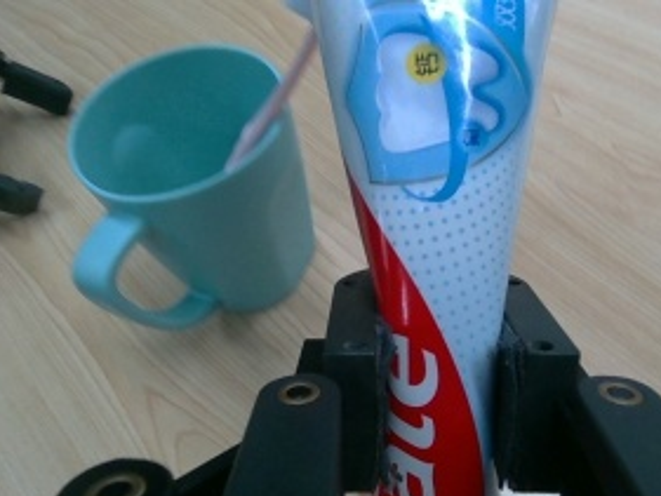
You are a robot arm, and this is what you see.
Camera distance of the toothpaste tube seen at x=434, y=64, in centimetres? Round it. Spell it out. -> seven centimetres
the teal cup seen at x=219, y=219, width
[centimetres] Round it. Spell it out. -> eight centimetres
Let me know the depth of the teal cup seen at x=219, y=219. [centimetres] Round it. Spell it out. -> nineteen centimetres
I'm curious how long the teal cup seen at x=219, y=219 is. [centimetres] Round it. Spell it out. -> twelve centimetres
